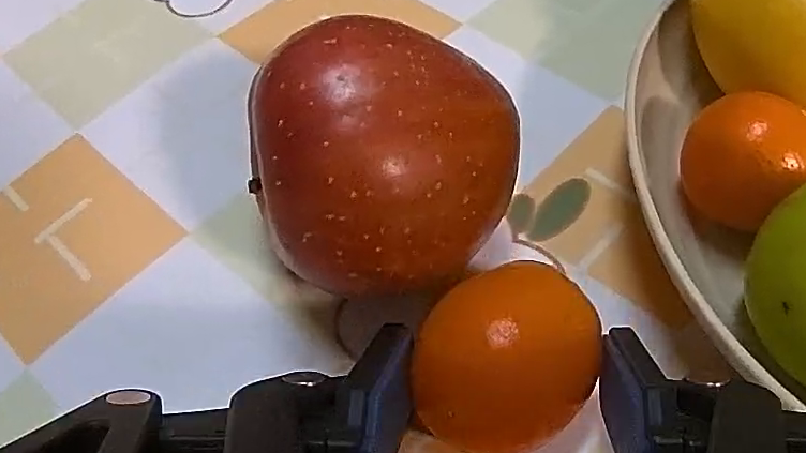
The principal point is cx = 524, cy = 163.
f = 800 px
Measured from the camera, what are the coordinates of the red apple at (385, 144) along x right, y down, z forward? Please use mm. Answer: (-22, -3, 150)
